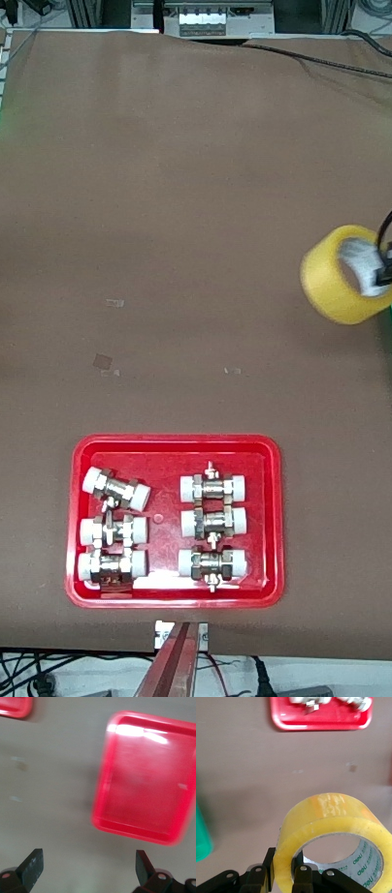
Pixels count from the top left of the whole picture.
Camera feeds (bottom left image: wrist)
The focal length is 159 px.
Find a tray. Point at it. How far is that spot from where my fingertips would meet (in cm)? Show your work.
Where the fingertips would meet: pixel (91, 853), depth ≈ 16.4 cm
Tray: pixel (155, 776), depth ≈ 44.4 cm
Ahead = object depth - fingertip depth = 44.4 - 16.4 = 28.0 cm
Right of the fingertips ≈ 16.2 cm
Down from the fingertips ≈ -11.3 cm
Straight-line distance = √(ahead² + right² + down²) = √(28.0² + 16.2² + (-11.3)²) = 34.3 cm
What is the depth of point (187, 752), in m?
0.416
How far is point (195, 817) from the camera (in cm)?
46.3
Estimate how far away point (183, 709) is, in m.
0.391
